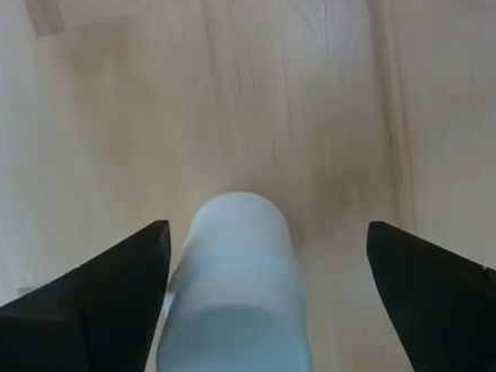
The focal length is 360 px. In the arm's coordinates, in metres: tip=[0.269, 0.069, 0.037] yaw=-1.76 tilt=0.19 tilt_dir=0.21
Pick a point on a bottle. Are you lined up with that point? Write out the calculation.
Bottle: at (235, 277)
Where the gripper would land: (271, 237)
Offset right in the picture ≈ -0.008 m
Offset up in the picture ≈ -0.001 m
Picture right, in the arm's axes = (cos(yaw), sin(yaw)) = (cos(-1.76), sin(-1.76)) = (-0.188, -0.982)
Picture up, in the arm's axes = (-sin(yaw), cos(yaw)) = (0.982, -0.188)
Move = offset right × picture right + offset up × picture up = -0.008 × (-0.188, -0.982) + (-0.001) × (0.982, -0.188) = (0.001, 0.008) m
Goal = tip + move = (0.269, 0.069) + (0.001, 0.008) = (0.270, 0.077) m
Length of the move = √(0.001² + 0.008²) = 0.008 m
Lined up (within 0.02 m)? 0.008 < 0.02, so yes
